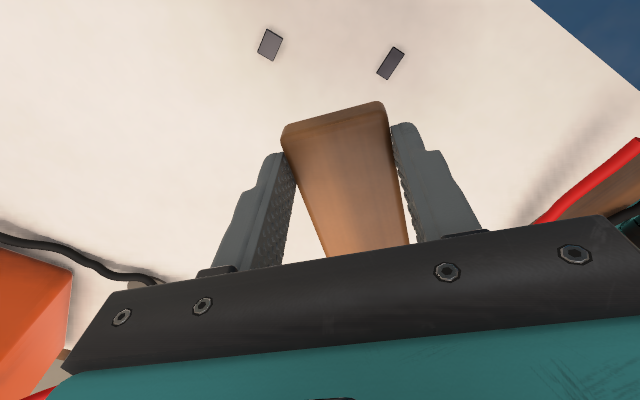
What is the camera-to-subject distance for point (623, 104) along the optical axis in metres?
0.29

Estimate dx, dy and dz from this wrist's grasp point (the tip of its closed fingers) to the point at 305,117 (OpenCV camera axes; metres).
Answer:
(-0.024, -0.062, 0.165)

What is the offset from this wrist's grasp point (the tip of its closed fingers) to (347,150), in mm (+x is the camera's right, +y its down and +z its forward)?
(3, -2, -8)

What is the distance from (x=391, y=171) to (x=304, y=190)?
0.04m

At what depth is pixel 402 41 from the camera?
0.888 ft

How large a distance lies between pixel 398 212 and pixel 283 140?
0.229 feet

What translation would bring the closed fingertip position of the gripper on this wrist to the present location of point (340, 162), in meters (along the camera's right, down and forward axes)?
(0.000, 0.003, -0.004)

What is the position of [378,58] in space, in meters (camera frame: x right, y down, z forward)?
(0.052, -0.126, 0.280)

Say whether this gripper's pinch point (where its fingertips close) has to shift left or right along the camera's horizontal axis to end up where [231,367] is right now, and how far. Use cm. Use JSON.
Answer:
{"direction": "left", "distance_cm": 2.5}

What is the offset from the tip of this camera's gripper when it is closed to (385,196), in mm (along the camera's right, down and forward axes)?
(23, 19, 7)

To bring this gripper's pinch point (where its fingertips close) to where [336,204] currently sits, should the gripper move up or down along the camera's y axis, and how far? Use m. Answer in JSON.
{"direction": "down", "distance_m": 0.023}

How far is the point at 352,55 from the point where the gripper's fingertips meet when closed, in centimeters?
16.8

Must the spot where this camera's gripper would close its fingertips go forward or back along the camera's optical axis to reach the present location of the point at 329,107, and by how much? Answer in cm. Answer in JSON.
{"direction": "forward", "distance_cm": 15.7}

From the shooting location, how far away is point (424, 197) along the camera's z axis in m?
0.10

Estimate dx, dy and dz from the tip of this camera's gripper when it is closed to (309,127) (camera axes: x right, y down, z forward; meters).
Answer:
(-0.014, -0.012, -0.010)

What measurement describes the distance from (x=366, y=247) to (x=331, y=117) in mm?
78

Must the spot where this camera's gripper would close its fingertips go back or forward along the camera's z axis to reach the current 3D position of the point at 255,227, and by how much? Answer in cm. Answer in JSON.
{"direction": "back", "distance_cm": 4.4}

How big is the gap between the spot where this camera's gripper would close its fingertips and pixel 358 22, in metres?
0.17

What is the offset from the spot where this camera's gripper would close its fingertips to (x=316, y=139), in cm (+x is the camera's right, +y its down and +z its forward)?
(-1.1, -0.6, -1.1)

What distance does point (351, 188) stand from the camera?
0.16 m
